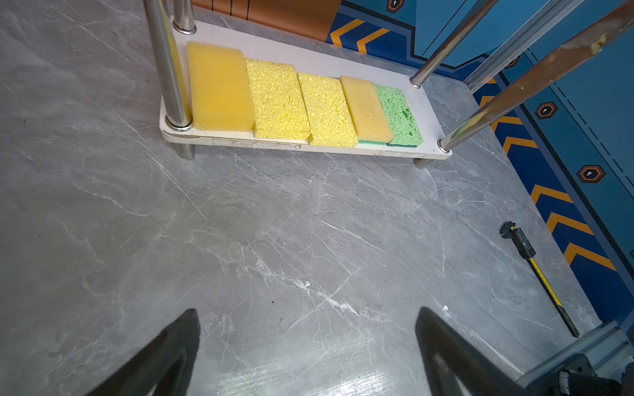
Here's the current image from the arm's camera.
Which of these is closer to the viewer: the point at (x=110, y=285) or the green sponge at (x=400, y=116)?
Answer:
The point at (x=110, y=285)
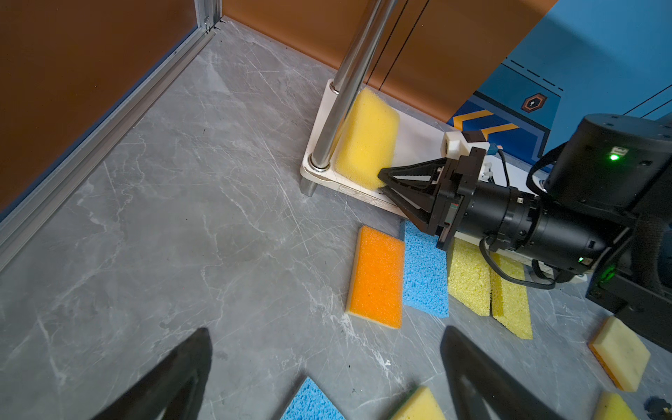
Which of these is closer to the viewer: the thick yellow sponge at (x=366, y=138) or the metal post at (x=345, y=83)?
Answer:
The metal post
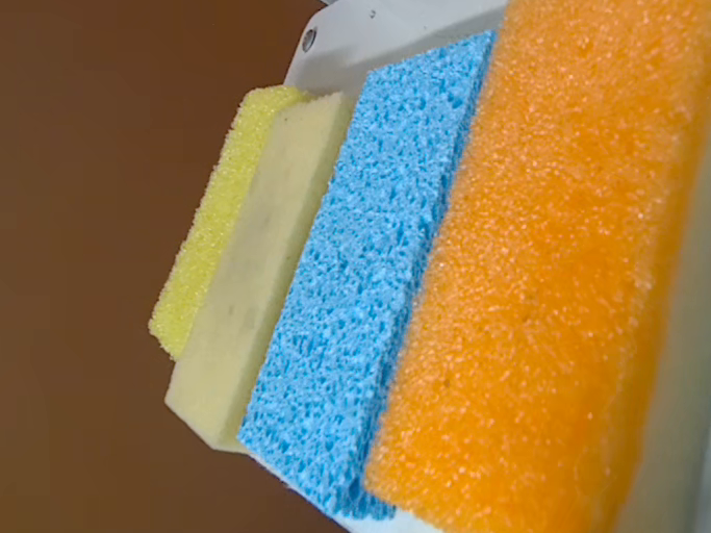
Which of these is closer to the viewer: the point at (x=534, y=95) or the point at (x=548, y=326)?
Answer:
The point at (x=548, y=326)
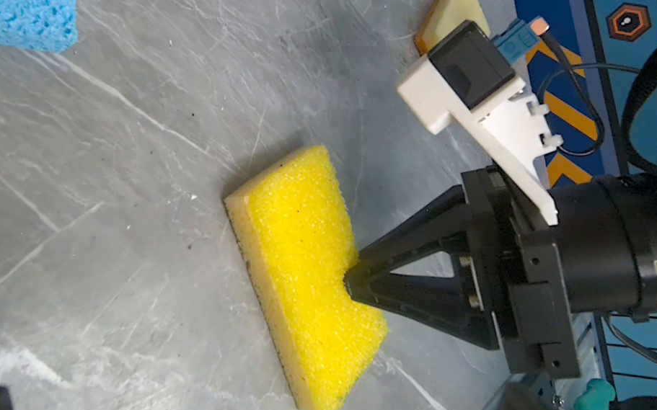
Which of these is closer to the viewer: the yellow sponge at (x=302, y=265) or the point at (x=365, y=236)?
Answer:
The yellow sponge at (x=302, y=265)
